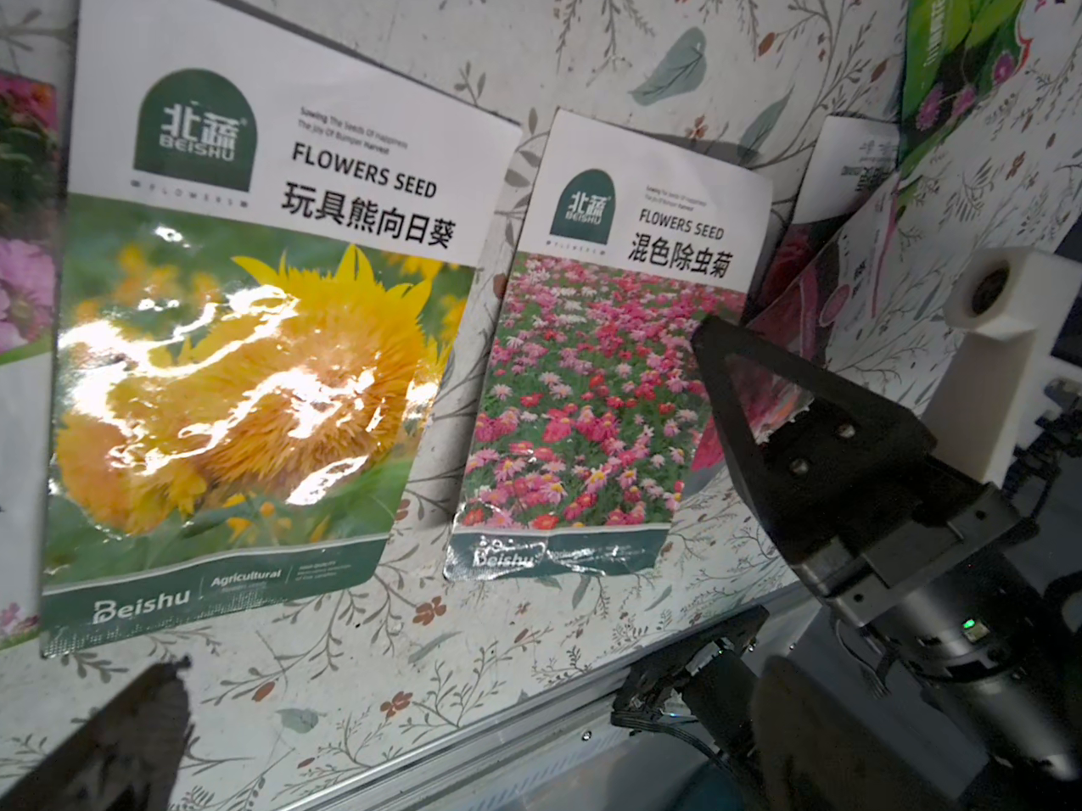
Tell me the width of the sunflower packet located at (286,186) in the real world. 11.0 centimeters
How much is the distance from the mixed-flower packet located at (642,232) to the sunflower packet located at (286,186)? 13.8 centimeters
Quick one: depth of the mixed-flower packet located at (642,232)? 22.2 centimeters
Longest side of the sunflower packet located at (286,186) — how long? 17.6 centimeters
